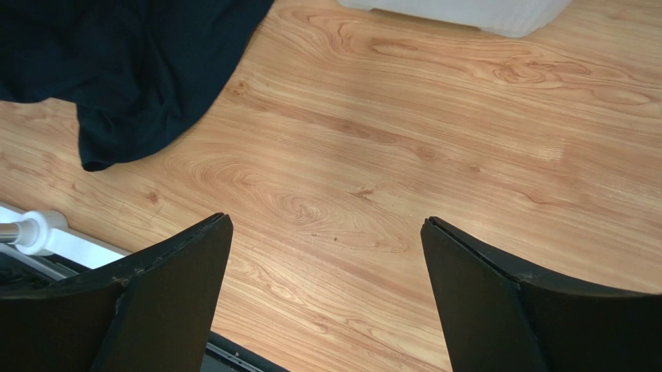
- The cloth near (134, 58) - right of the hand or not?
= No
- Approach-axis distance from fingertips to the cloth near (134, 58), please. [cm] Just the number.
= 30
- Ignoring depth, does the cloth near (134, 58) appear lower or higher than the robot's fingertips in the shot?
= Higher
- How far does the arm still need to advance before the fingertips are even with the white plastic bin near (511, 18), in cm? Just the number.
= 21
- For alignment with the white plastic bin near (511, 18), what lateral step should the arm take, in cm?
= 16 to the right
